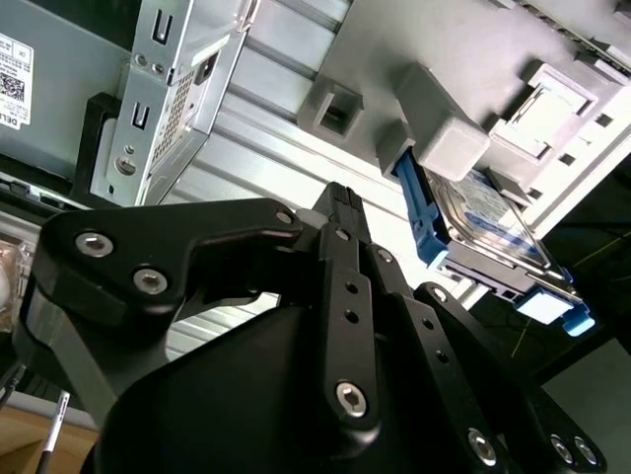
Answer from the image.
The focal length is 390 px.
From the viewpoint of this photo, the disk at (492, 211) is 27.5 centimeters away.
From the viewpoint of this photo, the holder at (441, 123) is 19.2 centimeters away.
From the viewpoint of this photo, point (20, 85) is 17.4 centimeters away.
